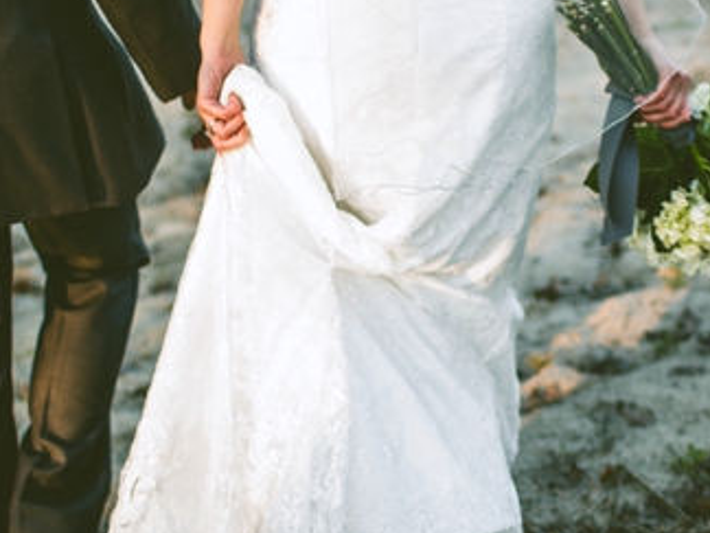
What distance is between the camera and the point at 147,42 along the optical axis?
236cm

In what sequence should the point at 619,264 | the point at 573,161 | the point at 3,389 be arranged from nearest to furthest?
the point at 3,389, the point at 619,264, the point at 573,161

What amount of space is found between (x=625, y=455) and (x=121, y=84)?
1.88 meters

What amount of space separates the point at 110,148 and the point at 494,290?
38.3 inches

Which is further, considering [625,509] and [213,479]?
[625,509]

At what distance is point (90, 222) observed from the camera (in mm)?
2522

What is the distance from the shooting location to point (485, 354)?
247cm

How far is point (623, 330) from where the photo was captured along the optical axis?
12.5ft

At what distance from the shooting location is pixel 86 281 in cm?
261

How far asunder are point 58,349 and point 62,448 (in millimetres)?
248

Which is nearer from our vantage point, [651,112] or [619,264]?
[651,112]

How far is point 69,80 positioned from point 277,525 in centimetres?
111

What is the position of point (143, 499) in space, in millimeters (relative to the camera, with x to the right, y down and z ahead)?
(-487, 538, 2407)

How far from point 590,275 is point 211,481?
7.82 feet

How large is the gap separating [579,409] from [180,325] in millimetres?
1637

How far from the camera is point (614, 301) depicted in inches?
158

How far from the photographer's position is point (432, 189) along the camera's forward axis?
2.19m

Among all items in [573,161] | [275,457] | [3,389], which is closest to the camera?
[275,457]

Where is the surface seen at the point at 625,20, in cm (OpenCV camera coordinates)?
(63, -57, 232)

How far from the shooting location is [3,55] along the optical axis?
2265 mm

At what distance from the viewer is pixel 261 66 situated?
2.32 m

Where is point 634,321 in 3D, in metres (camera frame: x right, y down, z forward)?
(1.08, 0.21, 3.86)

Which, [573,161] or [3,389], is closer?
[3,389]
